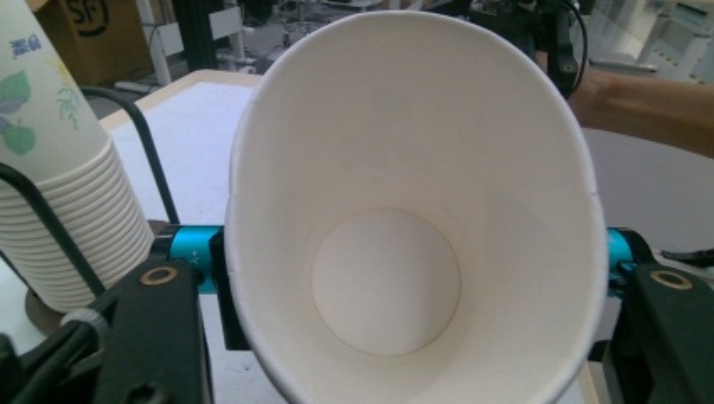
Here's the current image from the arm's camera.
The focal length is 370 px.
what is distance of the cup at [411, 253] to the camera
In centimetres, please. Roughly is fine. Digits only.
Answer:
13
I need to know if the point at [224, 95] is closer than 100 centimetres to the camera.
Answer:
Yes.
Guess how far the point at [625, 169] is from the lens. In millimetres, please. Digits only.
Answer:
1318
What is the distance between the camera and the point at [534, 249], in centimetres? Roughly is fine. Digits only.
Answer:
9
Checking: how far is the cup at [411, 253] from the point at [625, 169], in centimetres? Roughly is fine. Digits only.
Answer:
153
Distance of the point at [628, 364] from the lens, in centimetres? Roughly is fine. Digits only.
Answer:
7
